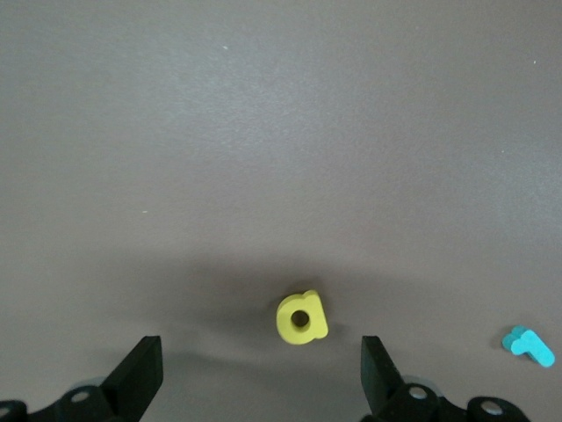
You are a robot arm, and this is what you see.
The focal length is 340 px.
The true width of the yellow letter is 26 mm.
